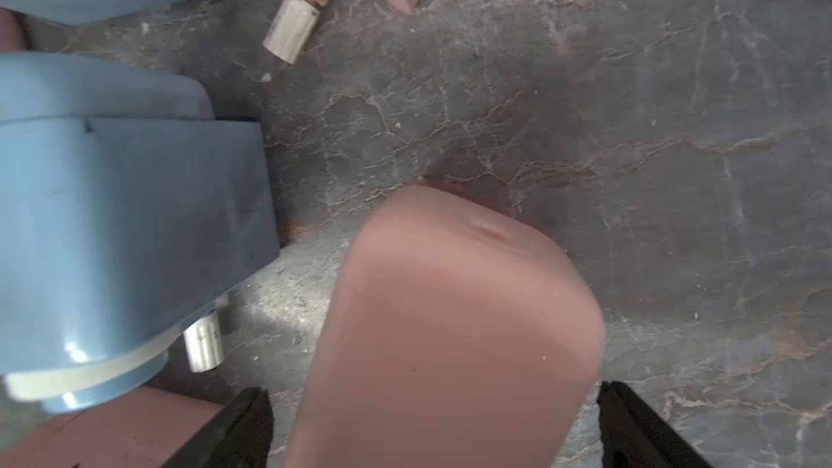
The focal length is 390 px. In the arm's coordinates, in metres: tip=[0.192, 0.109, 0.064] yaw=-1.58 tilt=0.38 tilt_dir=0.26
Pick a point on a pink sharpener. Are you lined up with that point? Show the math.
Pink sharpener: pixel (453, 354)
Spot straight below the gripper: (432, 418)
Error right in the image ~ 0.006 m
Error up in the image ~ 0.023 m
Image right, in the arm's axes = (cos(yaw), sin(yaw)) = (cos(-1.58), sin(-1.58)) = (-0.009, -1.000)
Image up, in the arm's axes = (-sin(yaw), cos(yaw)) = (1.000, -0.009)
Move = error right * image right + error up * image up = 0.006 * (-0.009, -1.000) + 0.023 * (1.000, -0.009) = (0.023, -0.006) m
Goal = tip + move = (0.192, 0.109) + (0.023, -0.006) = (0.215, 0.103) m
Length of the move = sqrt(0.023**2 + (-0.006)**2) = 0.024 m
Lined up (within 0.02 m)? 0.024 >= 0.02, so no
